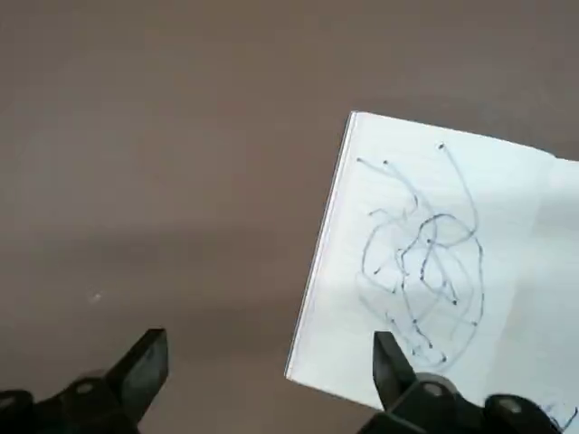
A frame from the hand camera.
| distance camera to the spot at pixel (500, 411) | 0.09m. |
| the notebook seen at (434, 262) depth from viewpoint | 0.25m. |
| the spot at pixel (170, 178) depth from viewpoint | 0.27m. |
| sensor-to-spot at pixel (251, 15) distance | 0.25m. |
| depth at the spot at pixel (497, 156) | 0.24m. |
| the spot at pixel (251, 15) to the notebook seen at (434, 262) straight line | 0.22m. |
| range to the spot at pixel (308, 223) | 0.26m. |
